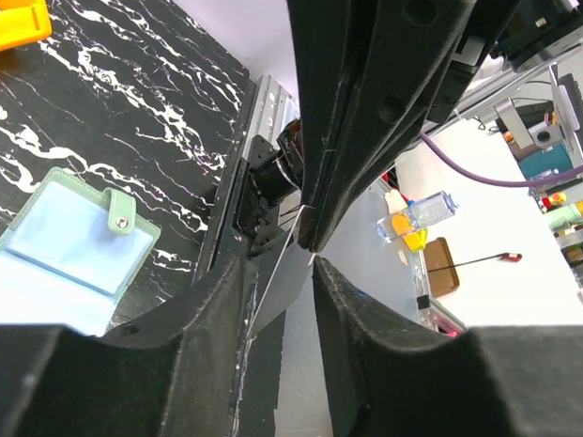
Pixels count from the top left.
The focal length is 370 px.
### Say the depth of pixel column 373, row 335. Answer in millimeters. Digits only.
69

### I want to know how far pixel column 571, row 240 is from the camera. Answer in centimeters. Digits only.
216

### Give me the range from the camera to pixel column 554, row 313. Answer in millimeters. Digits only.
1954

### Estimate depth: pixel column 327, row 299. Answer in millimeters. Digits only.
98

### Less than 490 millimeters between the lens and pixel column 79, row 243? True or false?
true

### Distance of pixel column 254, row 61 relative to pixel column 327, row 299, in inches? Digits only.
27

